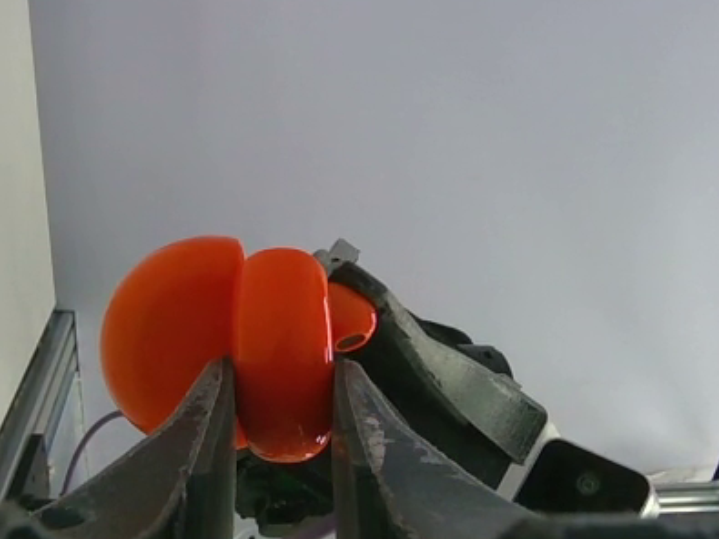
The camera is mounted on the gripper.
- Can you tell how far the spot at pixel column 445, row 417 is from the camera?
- ~22.4 centimetres
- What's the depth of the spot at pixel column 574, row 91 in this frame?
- ~79.5 centimetres
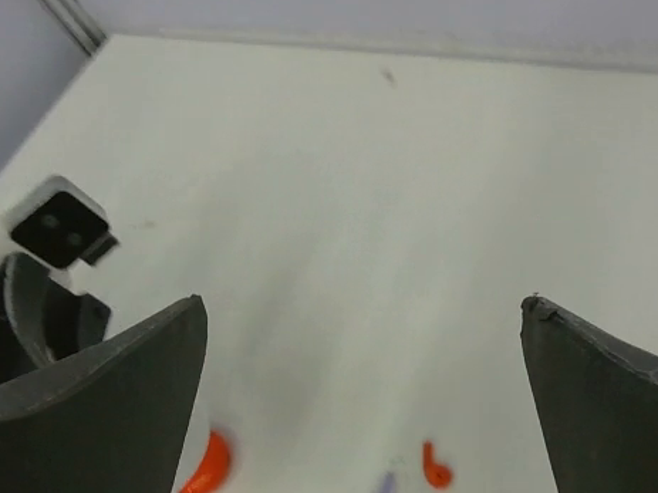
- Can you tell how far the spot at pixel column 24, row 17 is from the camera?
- ~74.8 centimetres
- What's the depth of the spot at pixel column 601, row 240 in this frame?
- ~41.6 centimetres
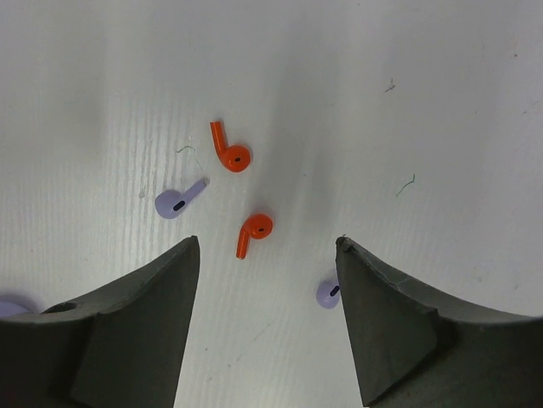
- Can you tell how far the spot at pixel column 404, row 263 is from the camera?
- ~21.8 centimetres
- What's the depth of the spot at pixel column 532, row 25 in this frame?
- ~18.6 centimetres
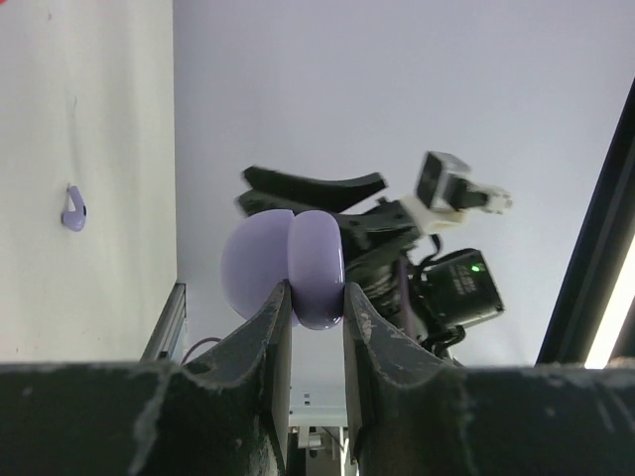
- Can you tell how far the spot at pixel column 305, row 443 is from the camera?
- ~114.4 centimetres
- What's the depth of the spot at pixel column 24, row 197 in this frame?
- ~22.1 centimetres
